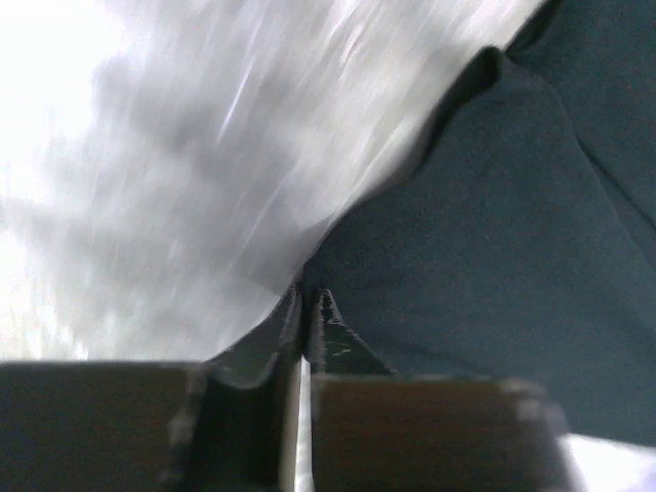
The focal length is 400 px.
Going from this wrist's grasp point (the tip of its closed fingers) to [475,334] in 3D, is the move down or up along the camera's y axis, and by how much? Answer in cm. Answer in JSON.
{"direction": "down", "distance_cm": 2.2}

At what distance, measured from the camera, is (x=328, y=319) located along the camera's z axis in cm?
10.8

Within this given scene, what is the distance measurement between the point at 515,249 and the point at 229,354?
5.02 inches

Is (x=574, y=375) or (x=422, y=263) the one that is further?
(x=574, y=375)

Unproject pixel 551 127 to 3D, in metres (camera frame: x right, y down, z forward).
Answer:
(0.078, -0.042, 0.138)

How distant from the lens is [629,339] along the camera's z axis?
21.7 cm

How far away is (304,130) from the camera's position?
0.382ft

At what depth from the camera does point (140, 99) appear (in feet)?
0.32

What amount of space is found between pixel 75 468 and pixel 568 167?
0.17m

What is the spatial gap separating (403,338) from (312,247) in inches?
2.52

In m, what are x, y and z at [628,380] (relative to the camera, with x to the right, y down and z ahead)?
(0.185, 0.081, 0.243)

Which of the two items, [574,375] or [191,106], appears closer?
[191,106]

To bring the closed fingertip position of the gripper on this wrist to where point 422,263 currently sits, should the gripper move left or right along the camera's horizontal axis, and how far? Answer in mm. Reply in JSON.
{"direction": "right", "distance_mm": 43}

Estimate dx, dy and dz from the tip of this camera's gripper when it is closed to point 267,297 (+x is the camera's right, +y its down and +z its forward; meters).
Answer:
(-0.016, 0.001, 0.000)

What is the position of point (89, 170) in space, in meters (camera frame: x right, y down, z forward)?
(-0.062, -0.021, 0.105)

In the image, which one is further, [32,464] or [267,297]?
[267,297]

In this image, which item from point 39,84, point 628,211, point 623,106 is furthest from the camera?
point 628,211

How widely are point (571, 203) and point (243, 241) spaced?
12.7 centimetres

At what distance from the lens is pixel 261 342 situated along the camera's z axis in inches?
3.58

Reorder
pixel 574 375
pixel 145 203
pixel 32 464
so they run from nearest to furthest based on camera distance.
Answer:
pixel 32 464 < pixel 145 203 < pixel 574 375

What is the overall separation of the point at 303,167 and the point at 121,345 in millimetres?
91

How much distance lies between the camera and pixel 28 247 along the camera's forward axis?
0.366ft

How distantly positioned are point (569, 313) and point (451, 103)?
0.13m

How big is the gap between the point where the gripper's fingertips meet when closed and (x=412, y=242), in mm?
43

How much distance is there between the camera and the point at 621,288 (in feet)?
0.62

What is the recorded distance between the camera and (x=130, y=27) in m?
0.09

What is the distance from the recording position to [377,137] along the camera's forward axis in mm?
125
